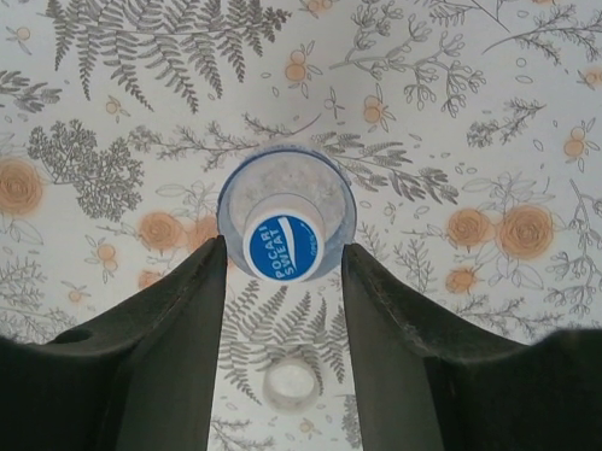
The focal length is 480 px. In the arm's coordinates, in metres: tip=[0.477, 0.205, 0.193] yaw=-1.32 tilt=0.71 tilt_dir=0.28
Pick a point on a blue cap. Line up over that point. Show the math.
Blue cap: pixel (286, 242)
Spot straight below the gripper: (285, 234)
Offset right in the image ≈ 0.000 m
Offset up in the image ≈ -0.003 m
Image right, in the arm's axes = (cos(yaw), sin(yaw)) = (cos(-1.32), sin(-1.32)) = (0.248, -0.969)
Image up, in the arm's axes = (-sin(yaw), cos(yaw)) = (0.969, 0.248)
Move = offset right × image right + offset up × image up = 0.000 × (0.248, -0.969) + (-0.003) × (0.969, 0.248) = (-0.003, -0.001) m
New position = tip + move = (0.477, 0.205) + (-0.003, -0.001) = (0.474, 0.204) m
Distance to move = √((-0.003)² + (-0.001)²) = 0.003 m
Lined up before the move (within 0.02 m)? 0.003 < 0.02, so yes
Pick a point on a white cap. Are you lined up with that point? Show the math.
White cap: pixel (291, 382)
Spot straight below the gripper: (285, 234)
Offset right in the image ≈ -0.002 m
Offset up in the image ≈ -0.156 m
Image right, in the arm's axes = (cos(yaw), sin(yaw)) = (cos(-1.32), sin(-1.32)) = (0.248, -0.969)
Image up, in the arm's axes = (-sin(yaw), cos(yaw)) = (0.969, 0.248)
Move = offset right × image right + offset up × image up = -0.002 × (0.248, -0.969) + (-0.156) × (0.969, 0.248) = (-0.152, -0.037) m
New position = tip + move = (0.477, 0.205) + (-0.152, -0.037) = (0.325, 0.168) m
Distance to move = √((-0.152)² + (-0.037)²) = 0.156 m
Lined up (within 0.02 m)? 0.156 ≥ 0.02, so no
